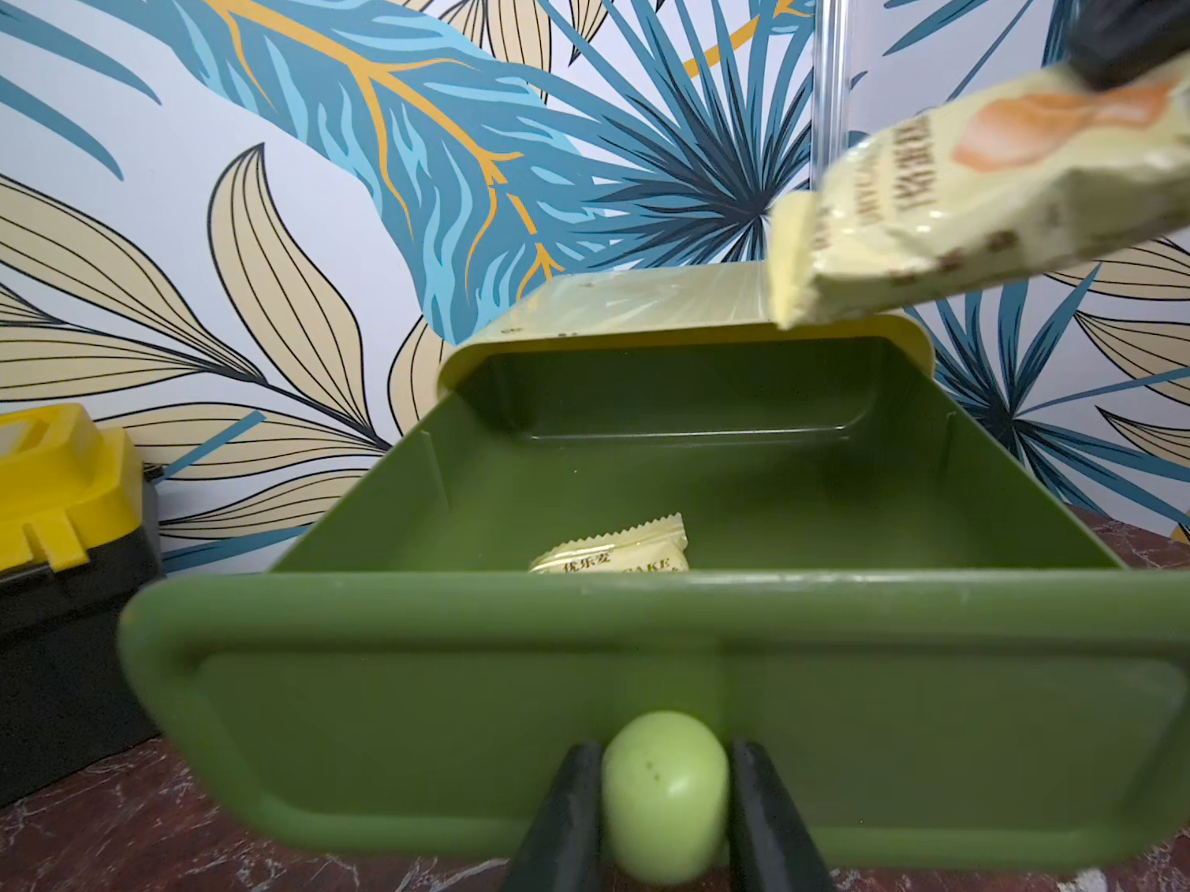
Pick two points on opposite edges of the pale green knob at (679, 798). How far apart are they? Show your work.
True size ≈ 1.9 cm
Edges: (602, 798), (728, 798)
Size in pixels = 728 − 602 = 126 px
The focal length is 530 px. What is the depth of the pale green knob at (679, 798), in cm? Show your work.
Depth = focal length × true size ÷ size in pixels = 530 × 1.9 ÷ 126 = 8.0 cm
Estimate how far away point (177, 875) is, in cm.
26.3
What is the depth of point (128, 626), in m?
0.090
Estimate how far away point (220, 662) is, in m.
0.093
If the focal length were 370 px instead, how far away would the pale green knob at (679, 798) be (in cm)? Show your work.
Depth = focal length × true size ÷ size in pixels = 370 × 1.9 ÷ 126 = 5.6 cm
